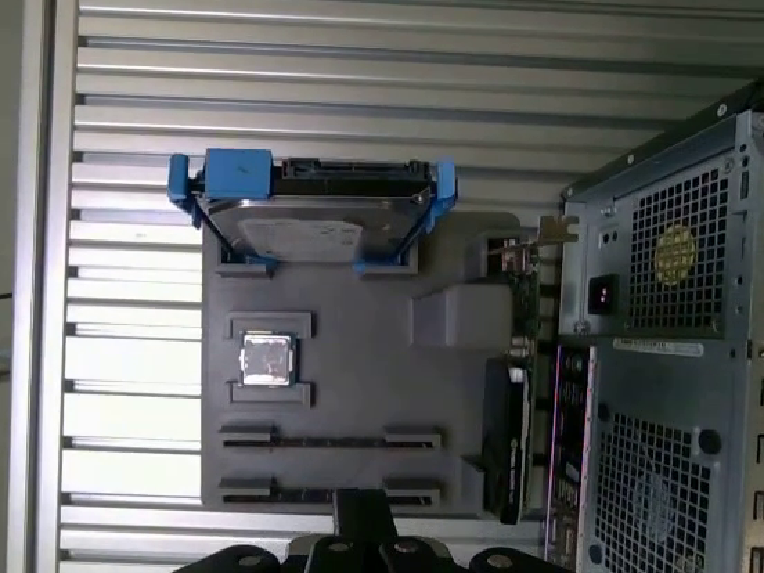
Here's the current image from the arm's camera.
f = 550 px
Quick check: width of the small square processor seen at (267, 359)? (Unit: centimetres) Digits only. 3.5
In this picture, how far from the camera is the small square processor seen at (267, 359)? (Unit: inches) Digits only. 14.1
